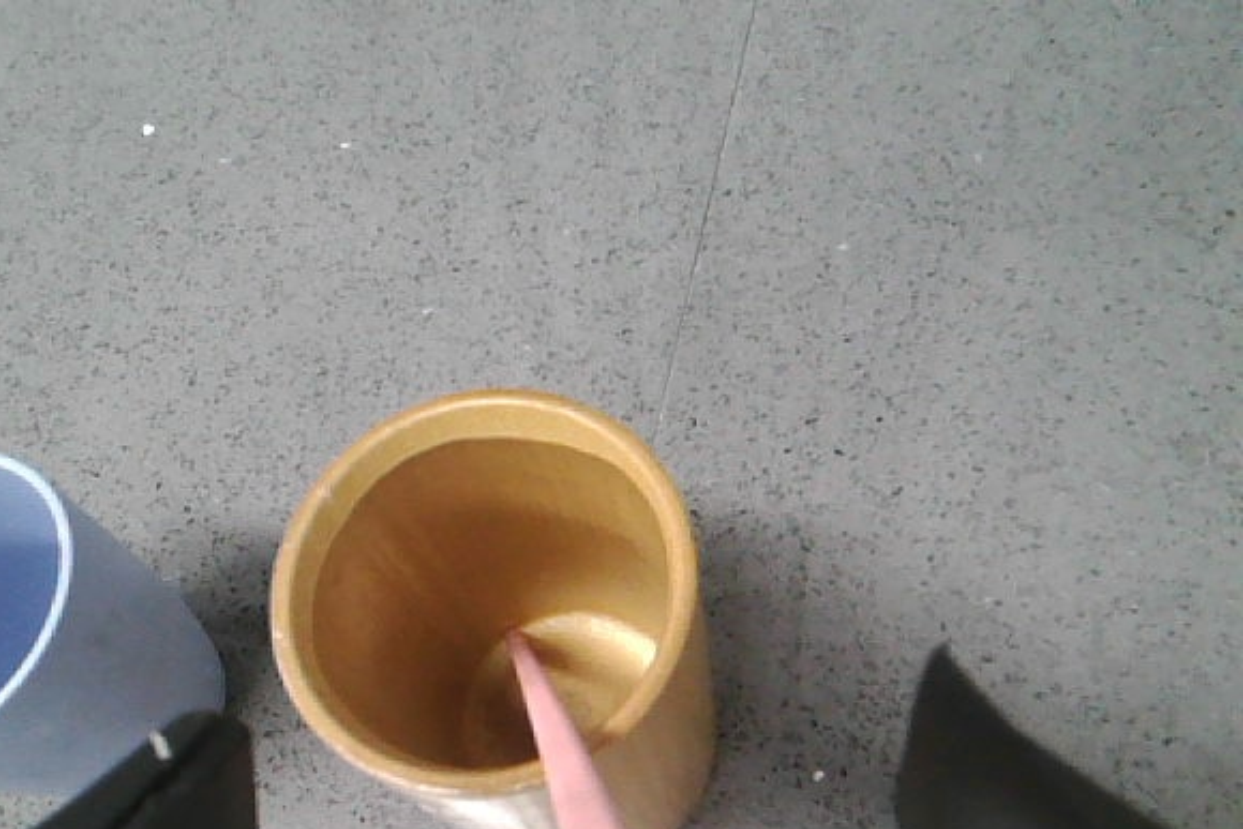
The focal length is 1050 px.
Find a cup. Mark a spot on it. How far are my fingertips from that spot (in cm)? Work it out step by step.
Where the fingertips would meet: at (577, 778), depth ≈ 11.7 cm
Cup: at (493, 513), depth ≈ 25.1 cm
Ahead = object depth - fingertip depth = 25.1 - 11.7 = 13.4 cm
Right of the fingertips ≈ -1.6 cm
Down from the fingertips ≈ -2.6 cm
Distance = √(ahead² + right² + down²) = √(13.4² + (-1.6)² + (-2.6)²) = 13.7 cm
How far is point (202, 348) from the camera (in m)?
0.41
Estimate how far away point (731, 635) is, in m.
0.32
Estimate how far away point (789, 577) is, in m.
0.32
